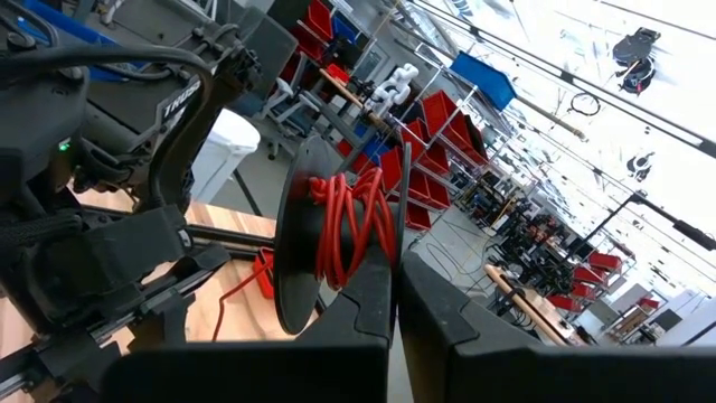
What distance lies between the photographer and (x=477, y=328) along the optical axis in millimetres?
61

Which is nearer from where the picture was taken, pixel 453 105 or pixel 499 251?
pixel 453 105

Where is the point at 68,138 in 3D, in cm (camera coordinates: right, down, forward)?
(-15.0, -3.4, 18.5)

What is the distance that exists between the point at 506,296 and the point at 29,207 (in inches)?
98.99

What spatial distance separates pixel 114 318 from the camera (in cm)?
21.5

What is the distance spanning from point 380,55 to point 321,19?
1120mm

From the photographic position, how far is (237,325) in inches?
25.66

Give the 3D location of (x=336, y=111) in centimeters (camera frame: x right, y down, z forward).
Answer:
(-26.1, -101.1, 398.3)

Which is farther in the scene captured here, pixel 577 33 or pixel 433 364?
pixel 577 33

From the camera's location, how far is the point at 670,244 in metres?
3.943

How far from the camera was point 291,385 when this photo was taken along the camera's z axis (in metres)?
0.034

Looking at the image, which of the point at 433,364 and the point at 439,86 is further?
the point at 439,86

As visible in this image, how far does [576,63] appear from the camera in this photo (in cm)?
383.5

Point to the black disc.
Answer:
[298,252]

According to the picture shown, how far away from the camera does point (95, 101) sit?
10.32 inches

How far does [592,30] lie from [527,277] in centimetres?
276.1

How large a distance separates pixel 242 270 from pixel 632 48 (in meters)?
4.280

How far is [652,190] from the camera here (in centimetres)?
403.8
